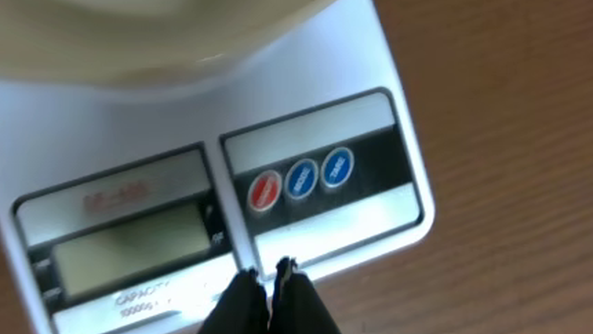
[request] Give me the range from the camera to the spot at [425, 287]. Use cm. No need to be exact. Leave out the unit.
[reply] 19
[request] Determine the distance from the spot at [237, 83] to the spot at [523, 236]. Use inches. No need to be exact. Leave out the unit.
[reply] 5
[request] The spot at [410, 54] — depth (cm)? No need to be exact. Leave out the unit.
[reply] 20
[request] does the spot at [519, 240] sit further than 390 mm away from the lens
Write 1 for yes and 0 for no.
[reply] 0
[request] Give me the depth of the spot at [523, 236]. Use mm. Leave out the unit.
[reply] 200
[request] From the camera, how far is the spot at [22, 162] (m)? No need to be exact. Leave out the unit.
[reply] 0.14
